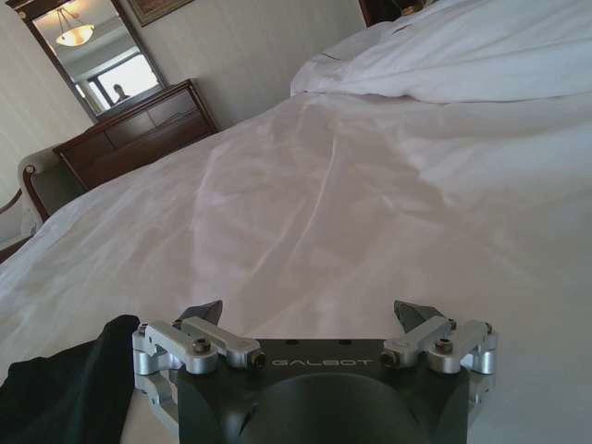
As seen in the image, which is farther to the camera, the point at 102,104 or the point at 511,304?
the point at 102,104

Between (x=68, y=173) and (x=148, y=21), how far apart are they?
4.621 ft

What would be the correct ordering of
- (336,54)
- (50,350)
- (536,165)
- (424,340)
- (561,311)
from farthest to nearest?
(336,54)
(50,350)
(536,165)
(561,311)
(424,340)

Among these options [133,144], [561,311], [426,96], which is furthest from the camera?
[133,144]

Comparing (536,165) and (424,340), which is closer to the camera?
(424,340)

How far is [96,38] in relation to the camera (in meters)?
2.890

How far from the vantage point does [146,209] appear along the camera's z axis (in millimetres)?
753

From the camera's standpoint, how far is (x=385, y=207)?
375 millimetres

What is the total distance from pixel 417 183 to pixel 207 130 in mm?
2710

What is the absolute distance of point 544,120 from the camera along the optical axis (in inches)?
14.23

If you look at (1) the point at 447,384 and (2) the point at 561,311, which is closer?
(1) the point at 447,384

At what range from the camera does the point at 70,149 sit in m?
2.761

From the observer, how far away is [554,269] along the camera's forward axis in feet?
0.637

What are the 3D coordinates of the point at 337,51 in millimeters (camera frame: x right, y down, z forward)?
(165, -637, 1329)

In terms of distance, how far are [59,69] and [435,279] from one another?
3.576 metres

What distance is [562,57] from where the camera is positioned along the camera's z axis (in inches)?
14.44

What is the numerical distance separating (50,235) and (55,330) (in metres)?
0.653

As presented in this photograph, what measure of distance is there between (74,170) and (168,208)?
2634 millimetres

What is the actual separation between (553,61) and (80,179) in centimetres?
316.0

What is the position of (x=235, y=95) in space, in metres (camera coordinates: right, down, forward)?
(-0.512, -1.156, 3.251)

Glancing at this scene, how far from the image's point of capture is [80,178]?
285.2 centimetres

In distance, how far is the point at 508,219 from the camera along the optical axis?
9.66 inches

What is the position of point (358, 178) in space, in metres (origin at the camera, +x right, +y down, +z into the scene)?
(0.083, -0.058, 0.453)
